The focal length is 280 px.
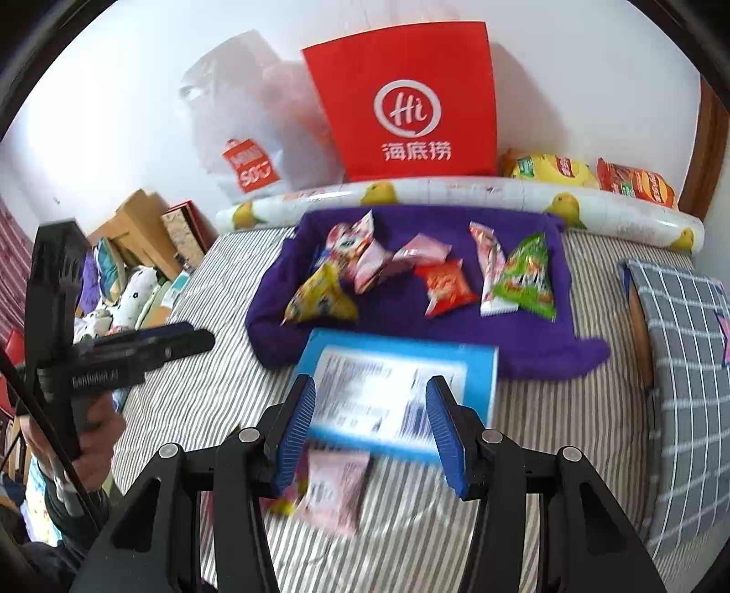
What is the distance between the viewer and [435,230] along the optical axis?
347 mm

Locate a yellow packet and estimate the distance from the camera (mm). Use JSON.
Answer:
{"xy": [320, 297], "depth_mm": 282}

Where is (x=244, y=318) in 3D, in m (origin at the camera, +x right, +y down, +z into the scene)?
(-0.174, 0.011, 0.358)

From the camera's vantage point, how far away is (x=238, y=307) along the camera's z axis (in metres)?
0.373

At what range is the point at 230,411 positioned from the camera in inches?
10.94

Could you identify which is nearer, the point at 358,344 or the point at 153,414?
the point at 358,344

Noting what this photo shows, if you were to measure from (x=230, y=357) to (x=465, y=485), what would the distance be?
12.98 inches

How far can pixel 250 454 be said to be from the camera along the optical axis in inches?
2.69

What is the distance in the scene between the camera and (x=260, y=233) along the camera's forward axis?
18.45 inches

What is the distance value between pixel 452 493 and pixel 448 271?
0.215 metres

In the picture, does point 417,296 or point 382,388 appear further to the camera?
point 417,296

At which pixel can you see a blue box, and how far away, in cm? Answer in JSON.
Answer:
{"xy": [397, 388], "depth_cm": 19.3}

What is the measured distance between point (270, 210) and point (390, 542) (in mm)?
463

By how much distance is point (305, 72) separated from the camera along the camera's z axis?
31.6 centimetres

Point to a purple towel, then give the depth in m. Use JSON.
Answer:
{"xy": [525, 338], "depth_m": 0.241}

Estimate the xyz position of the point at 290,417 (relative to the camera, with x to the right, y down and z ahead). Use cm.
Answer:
(-2.7, 3.6, 8.8)

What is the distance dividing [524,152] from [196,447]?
0.630 meters

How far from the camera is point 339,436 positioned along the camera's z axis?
18.5 centimetres

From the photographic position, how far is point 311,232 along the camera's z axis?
37.9 cm

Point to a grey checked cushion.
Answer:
(685,365)

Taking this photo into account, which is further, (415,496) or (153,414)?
(153,414)
